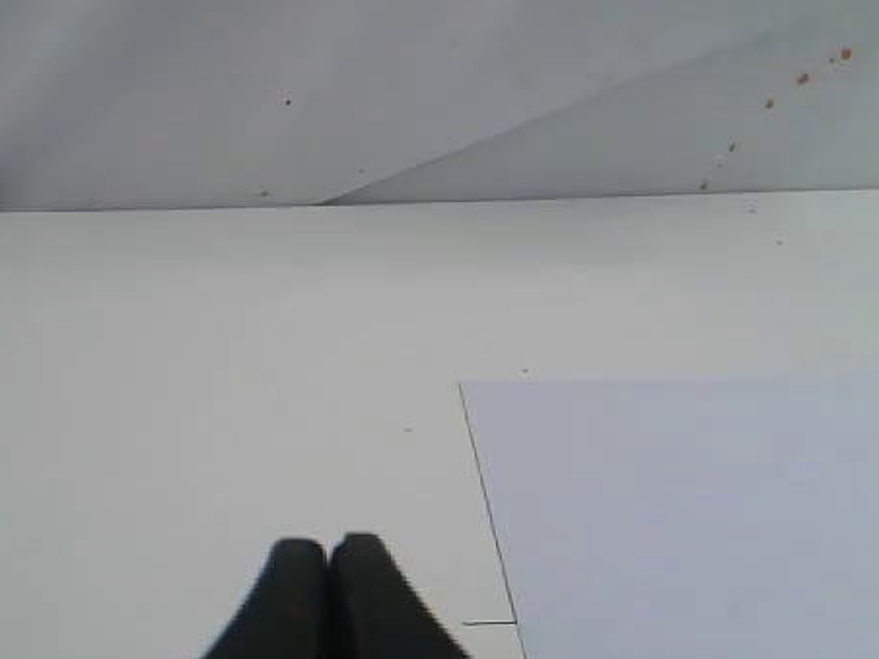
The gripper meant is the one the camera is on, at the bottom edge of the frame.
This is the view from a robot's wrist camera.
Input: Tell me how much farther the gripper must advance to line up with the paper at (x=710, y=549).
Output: 9.5 in
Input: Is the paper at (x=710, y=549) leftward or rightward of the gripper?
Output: right
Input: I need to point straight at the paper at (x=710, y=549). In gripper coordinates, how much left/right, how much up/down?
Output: right: 6.2 in, down: 5.0 in
